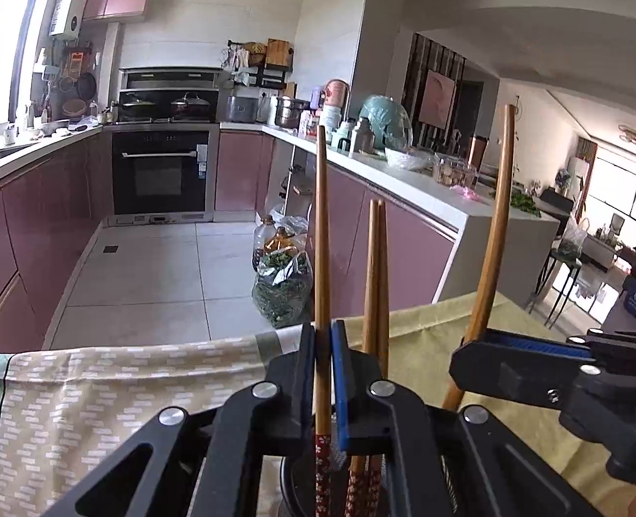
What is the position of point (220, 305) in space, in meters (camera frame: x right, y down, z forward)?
(-0.494, 0.240, 1.472)

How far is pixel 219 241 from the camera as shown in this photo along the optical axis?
208.4 cm

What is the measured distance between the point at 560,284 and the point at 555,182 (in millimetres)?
3448

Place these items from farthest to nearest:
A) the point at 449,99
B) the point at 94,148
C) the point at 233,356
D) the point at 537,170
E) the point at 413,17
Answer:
the point at 537,170 > the point at 449,99 > the point at 413,17 > the point at 94,148 > the point at 233,356

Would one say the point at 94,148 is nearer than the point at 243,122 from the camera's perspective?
Yes

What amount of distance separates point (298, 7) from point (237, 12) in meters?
0.595

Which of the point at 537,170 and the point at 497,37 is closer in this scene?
the point at 497,37

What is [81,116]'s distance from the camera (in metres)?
1.714

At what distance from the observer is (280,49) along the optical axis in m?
2.278

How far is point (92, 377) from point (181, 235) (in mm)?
2070

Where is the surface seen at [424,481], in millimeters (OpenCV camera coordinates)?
(20, 43, 44)

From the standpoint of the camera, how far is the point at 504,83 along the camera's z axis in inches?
131.54

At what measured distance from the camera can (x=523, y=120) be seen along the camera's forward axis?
3733mm

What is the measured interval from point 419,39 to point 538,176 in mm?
3527

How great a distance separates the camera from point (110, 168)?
5.859ft

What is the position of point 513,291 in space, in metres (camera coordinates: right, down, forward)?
(0.649, 0.111, 0.854)

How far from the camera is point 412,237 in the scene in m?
0.766

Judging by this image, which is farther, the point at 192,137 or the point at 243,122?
the point at 243,122

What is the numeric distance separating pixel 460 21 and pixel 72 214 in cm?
375.1

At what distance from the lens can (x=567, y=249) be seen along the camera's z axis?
1737mm

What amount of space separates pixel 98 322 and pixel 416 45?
3.913 meters

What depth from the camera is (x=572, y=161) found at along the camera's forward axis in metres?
4.607

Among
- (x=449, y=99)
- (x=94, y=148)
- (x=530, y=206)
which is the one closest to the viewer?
(x=530, y=206)
